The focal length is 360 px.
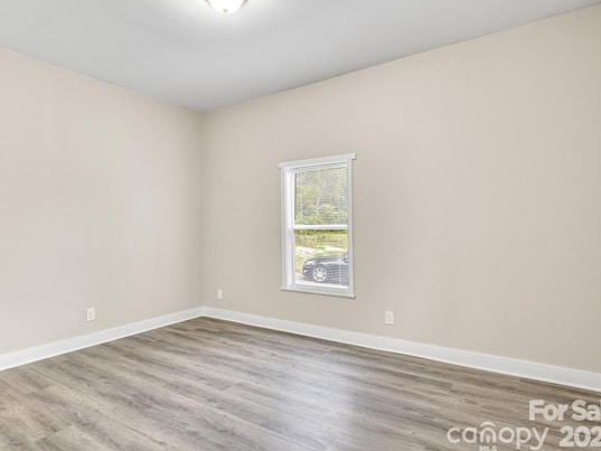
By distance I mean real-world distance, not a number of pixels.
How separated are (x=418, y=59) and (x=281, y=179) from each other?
6.10 feet

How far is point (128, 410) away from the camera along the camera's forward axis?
2.35 metres

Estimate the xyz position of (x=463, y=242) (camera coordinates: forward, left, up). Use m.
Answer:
(3.18, -1.41, -0.15)

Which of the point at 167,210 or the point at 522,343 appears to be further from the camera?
the point at 167,210

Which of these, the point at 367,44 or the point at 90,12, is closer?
the point at 90,12

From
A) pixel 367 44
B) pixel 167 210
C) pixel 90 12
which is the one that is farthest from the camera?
pixel 167 210

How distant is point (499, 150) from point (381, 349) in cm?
208

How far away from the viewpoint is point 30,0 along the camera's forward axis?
8.02ft

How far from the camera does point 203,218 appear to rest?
4.95 m

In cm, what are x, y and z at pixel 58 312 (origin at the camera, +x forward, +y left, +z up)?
(342, 235, -85)

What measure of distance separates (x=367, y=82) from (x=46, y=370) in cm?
396

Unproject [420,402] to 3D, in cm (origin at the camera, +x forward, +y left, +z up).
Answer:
(249, -82, -121)

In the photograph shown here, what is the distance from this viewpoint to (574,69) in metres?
2.76

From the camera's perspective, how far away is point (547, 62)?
9.36 ft

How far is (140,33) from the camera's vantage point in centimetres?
289

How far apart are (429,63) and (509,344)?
251 centimetres

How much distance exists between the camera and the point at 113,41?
3017mm

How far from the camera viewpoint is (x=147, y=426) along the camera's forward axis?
7.09 feet

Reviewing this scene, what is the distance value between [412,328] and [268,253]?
1.83m

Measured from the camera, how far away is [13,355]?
3078 millimetres

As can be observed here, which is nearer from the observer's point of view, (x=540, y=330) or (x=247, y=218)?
(x=540, y=330)

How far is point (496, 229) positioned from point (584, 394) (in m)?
1.29

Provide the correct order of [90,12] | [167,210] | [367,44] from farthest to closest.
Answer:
[167,210] > [367,44] > [90,12]
